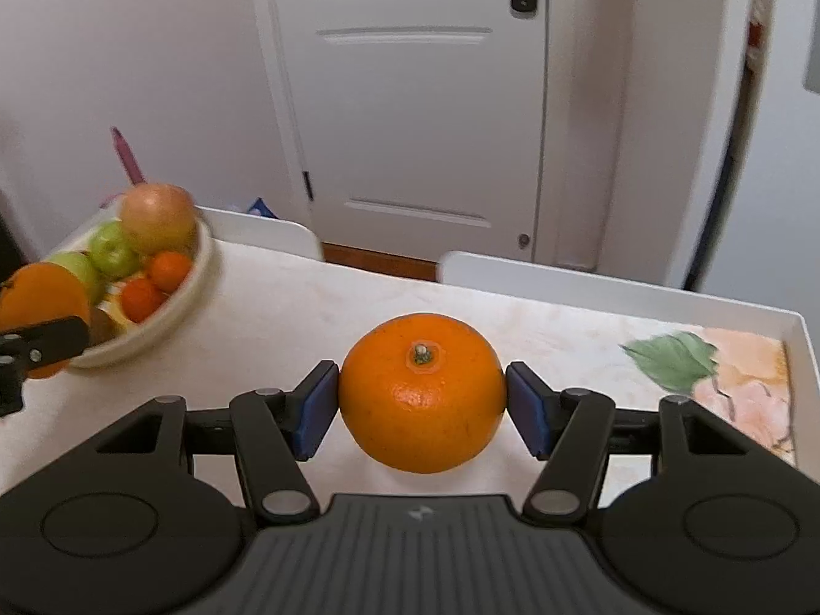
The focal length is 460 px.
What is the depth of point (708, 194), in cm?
29.6
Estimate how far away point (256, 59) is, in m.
1.22
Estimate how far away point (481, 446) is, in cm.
12.7
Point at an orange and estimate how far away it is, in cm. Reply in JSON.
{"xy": [421, 389], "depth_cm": 12.1}
